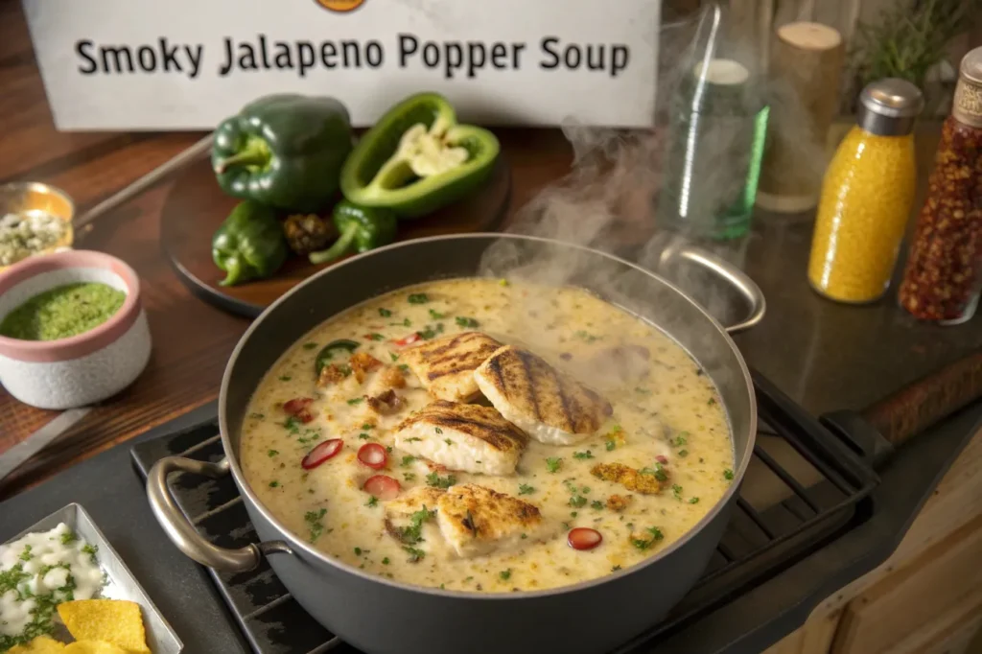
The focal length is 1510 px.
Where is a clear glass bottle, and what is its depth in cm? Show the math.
Position in the image: (867, 197)
Endpoints: (840, 300), (897, 81)
Apparent size = sqrt((897 - 840)**2 + (300 - 81)**2) = 226 px
Real size ~ 14.2 cm
Depth = focal length * real size / apparent size = 1510 * 14.2 / 226 = 94.9 cm
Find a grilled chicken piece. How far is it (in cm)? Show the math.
Position in the image: (540, 397)
Endpoints: (480, 365), (598, 428)
Apparent size = sqrt((598 - 480)**2 + (428 - 365)**2) = 134 px
Real size ~ 7.1 cm
Depth = focal length * real size / apparent size = 1510 * 7.1 / 134 = 80.0 cm
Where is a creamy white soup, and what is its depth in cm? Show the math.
Position in the image: (488, 452)
Endpoints: (245, 432), (728, 440)
Apparent size = sqrt((728 - 245)**2 + (440 - 432)**2) = 483 px
Real size ~ 25.6 cm
Depth = focal length * real size / apparent size = 1510 * 25.6 / 483 = 80.0 cm
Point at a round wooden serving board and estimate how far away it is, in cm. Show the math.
Position in the image: (254, 296)
Endpoints: (163, 249), (504, 211)
Apparent size = sqrt((504 - 163)**2 + (249 - 211)**2) = 343 px
Real size ~ 23.8 cm
Depth = focal length * real size / apparent size = 1510 * 23.8 / 343 = 104.8 cm
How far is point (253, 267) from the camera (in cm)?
98.2
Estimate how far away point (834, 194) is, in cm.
95.1
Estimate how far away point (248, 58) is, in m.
1.080
